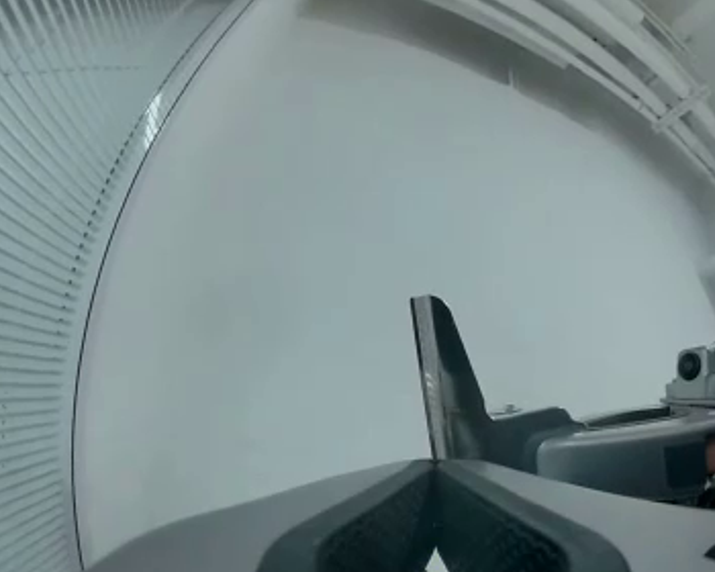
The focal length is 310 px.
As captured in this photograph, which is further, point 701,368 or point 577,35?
point 577,35

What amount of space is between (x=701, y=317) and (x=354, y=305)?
2.198m

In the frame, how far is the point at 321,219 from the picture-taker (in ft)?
3.208

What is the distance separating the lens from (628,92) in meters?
1.141

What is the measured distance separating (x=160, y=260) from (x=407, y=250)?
717mm

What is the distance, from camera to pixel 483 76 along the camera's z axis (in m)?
1.309

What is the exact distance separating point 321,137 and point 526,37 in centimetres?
118.6

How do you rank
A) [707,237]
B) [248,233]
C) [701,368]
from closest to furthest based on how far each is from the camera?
[701,368], [248,233], [707,237]

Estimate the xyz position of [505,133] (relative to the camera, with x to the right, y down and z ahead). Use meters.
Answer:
(0.636, -0.713, 1.219)

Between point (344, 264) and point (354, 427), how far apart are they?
47.9 cm

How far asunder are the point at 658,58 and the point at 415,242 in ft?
5.410

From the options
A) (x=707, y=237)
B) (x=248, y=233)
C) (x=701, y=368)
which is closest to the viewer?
(x=701, y=368)

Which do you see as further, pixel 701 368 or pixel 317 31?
pixel 317 31

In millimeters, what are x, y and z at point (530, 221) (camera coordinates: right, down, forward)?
(688, -277, 1110)

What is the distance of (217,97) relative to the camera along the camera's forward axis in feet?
2.950

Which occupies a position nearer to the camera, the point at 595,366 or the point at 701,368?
the point at 701,368

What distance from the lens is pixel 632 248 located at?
3.919 ft

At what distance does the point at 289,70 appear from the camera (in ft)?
3.692

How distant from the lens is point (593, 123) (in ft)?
4.606

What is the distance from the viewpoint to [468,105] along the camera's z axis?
1228 mm

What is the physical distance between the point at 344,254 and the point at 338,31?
3.610 feet

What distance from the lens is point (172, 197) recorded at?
2.746 ft

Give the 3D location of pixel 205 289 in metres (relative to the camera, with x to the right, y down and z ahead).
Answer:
(-0.416, 0.005, 0.844)
